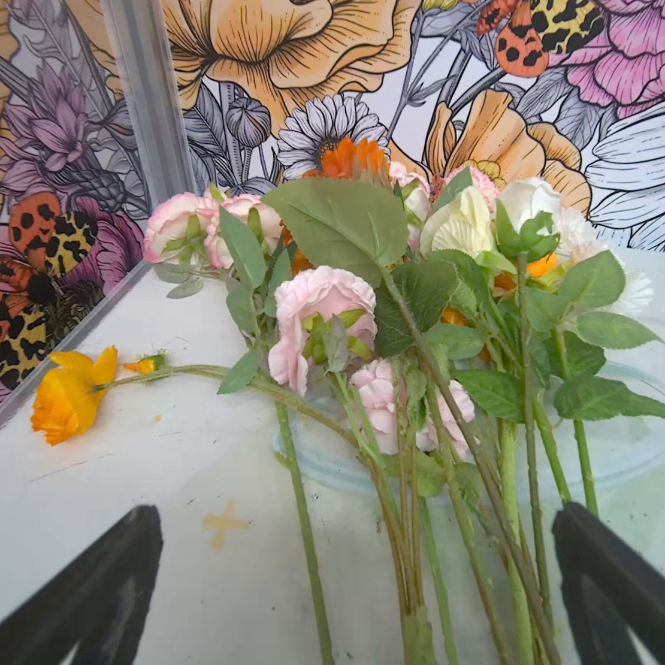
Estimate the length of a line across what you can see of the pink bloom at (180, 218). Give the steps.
True size ≈ 6.7 cm
Edges: (143, 246), (209, 198)
Size in the image = √((209 - 143)² + (246 - 198)²) = 82 px
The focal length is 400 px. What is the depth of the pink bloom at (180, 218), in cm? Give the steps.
Depth = focal length · true size / size in the image = 400 · 6.7 / 82 = 32.7 cm
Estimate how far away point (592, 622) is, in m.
0.083
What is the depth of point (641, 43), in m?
0.367
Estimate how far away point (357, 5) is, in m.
0.381
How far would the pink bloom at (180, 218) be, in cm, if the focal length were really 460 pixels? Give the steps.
Depth = focal length · true size / size in the image = 460 · 6.7 / 82 = 37.6 cm
